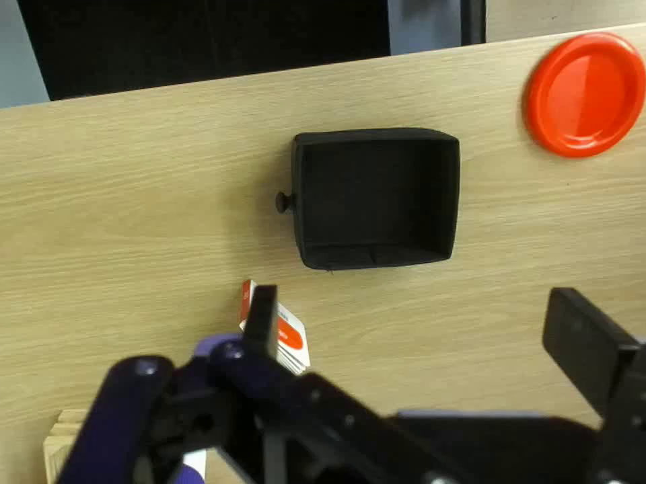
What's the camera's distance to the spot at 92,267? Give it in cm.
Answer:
Its depth is about 56.7 cm.
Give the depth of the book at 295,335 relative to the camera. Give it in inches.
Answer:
Roughly 22.0 in.
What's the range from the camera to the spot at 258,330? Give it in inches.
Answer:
Roughly 5.0 in from the viewpoint.
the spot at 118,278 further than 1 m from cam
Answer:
No.
